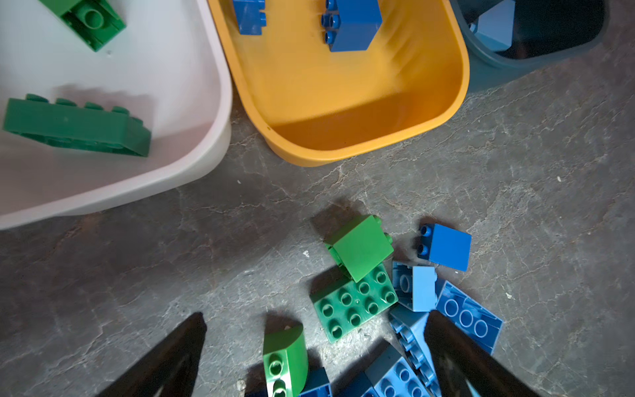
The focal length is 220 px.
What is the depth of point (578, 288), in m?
0.238
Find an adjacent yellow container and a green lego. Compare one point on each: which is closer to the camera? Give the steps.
Adjacent yellow container: pixel (331, 106), depth ≈ 20.6 cm
Green lego: pixel (60, 124), depth ≈ 13.8 cm
Compare the depths: 13.8 < 20.6
Closer to the camera: green lego
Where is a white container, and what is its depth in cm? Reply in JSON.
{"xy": [159, 72], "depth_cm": 18.2}
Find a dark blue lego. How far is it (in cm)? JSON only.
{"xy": [351, 18], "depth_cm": 18.4}
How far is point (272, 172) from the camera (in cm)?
19.3
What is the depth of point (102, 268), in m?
0.164
